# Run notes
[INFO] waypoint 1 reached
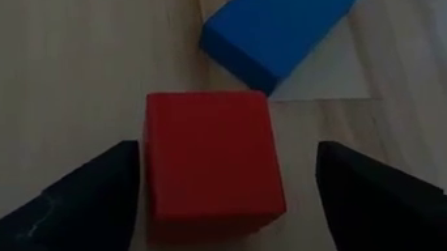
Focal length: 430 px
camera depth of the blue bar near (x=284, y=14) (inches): 5.5
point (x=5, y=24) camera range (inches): 5.1
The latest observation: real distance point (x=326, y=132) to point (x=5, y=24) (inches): 4.3
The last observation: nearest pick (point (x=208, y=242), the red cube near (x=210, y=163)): red cube near (x=210, y=163)
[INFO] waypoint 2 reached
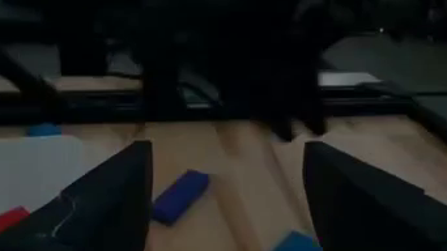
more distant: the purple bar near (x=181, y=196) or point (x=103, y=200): purple bar near (x=181, y=196)
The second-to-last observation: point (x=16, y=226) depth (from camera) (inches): 2.5
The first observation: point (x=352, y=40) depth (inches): 6.1
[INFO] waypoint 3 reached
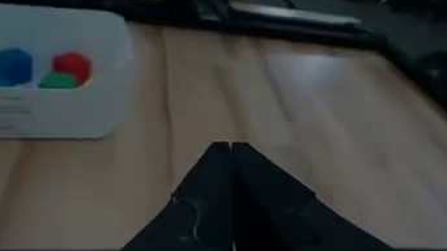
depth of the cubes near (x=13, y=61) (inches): 16.7
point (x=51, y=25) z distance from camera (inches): 17.5
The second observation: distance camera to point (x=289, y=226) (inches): 15.9
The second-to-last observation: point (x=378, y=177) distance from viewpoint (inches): 3.4
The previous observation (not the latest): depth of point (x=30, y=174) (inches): 13.8
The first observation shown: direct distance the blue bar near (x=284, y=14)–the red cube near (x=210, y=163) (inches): 2.7
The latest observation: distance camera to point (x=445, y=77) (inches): 27.2
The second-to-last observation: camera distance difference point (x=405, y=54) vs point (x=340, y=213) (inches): 147.5
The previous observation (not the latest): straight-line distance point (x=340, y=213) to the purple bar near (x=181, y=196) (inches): 13.1
